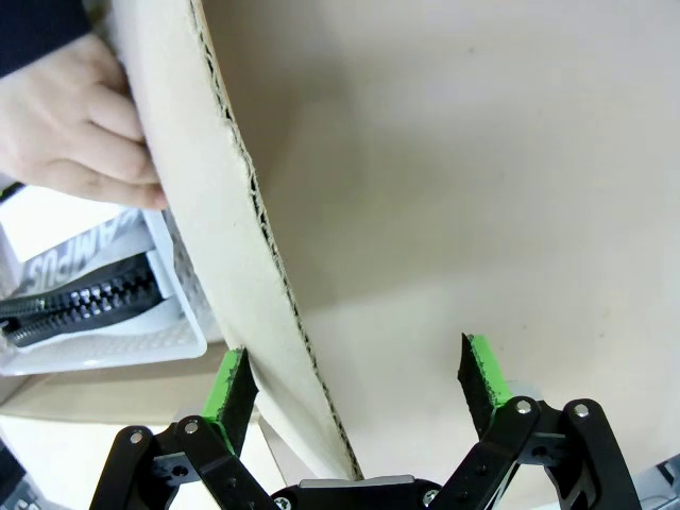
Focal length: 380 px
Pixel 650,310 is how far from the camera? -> Approximately 26 centimetres
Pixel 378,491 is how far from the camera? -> Approximately 8 centimetres
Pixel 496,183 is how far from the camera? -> Approximately 25 centimetres
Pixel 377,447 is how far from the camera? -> Approximately 35 centimetres
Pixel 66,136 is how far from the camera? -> Approximately 14 centimetres
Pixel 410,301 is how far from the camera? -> Approximately 28 centimetres
